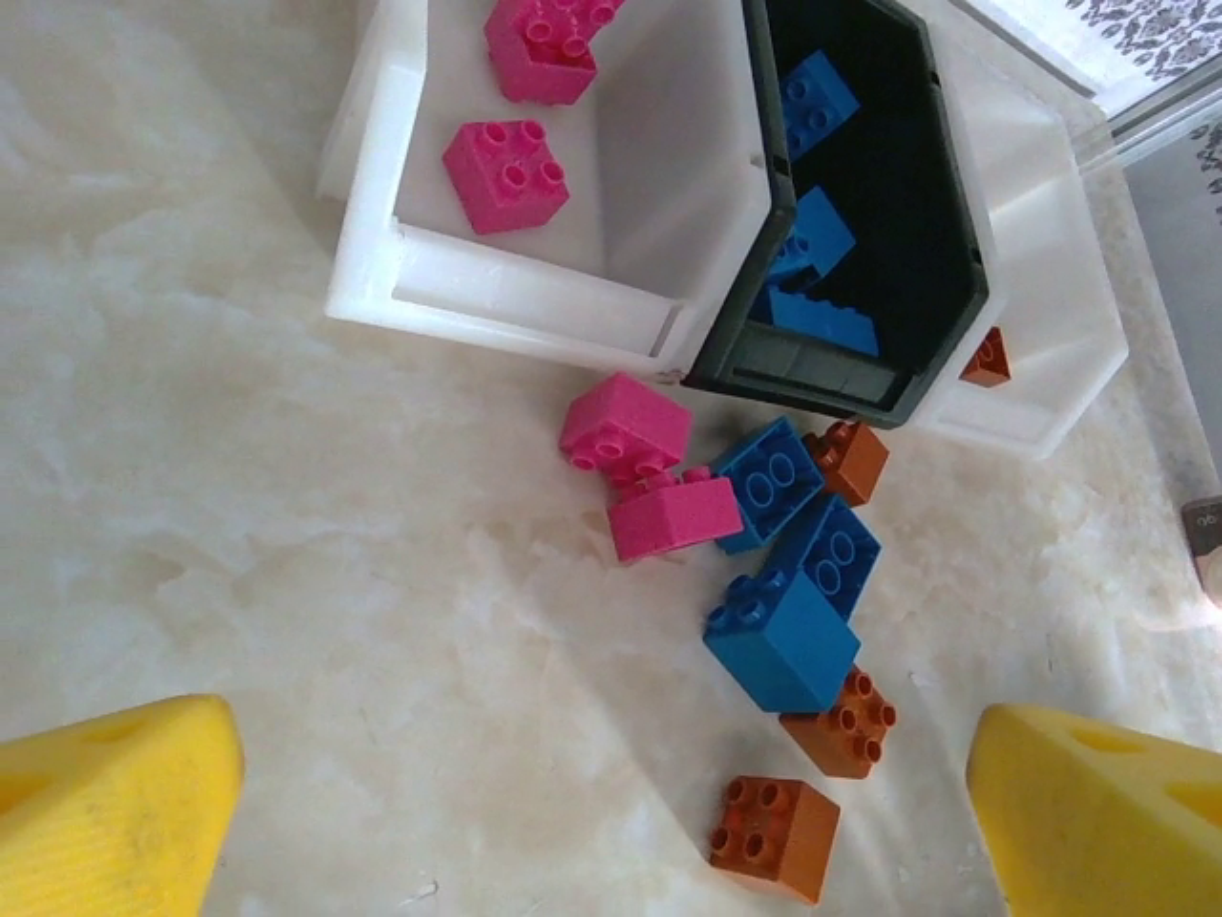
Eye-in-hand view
The blue lego at pixel (774, 635) — how wide is it in reality?
A. 3.2cm
B. 5.3cm
B
For the orange lego at pixel (774, 835) and the blue brick at pixel (816, 100), which is farther from the camera?
A. the blue brick
B. the orange lego
A
Camera-to-blue lego at pixel (774, 635) range?
A. 16.4cm
B. 25.0cm
B
distance the blue lego at pixel (774, 635) and the blue brick at pixel (816, 100)
A. 14.5cm
B. 38.3cm
C. 23.6cm
D. 8.9cm
C
